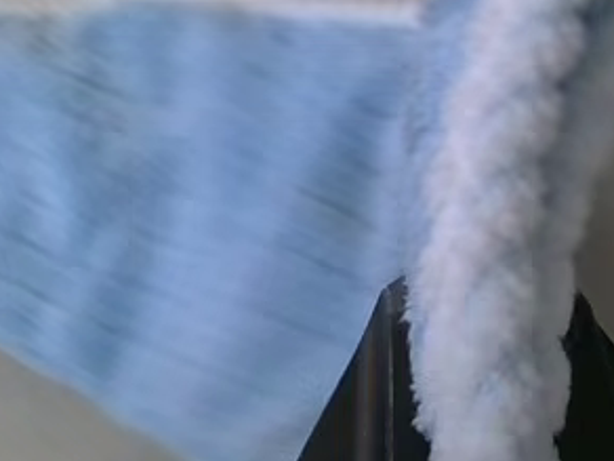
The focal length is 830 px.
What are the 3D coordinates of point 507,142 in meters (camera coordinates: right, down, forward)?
(0.015, -0.007, 0.062)

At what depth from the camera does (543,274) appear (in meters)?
0.061

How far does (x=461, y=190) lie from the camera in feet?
0.207

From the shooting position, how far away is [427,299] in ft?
0.213

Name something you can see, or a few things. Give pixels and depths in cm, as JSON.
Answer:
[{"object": "towel", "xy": [522, 253], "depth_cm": 6.1}]

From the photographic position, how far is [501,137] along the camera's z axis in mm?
63

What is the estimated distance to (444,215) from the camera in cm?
6.4

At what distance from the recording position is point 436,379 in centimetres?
6.3

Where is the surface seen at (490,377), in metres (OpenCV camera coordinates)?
(0.014, 0.011, 0.060)

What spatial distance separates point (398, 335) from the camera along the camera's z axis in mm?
72

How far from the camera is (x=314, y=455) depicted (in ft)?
0.222
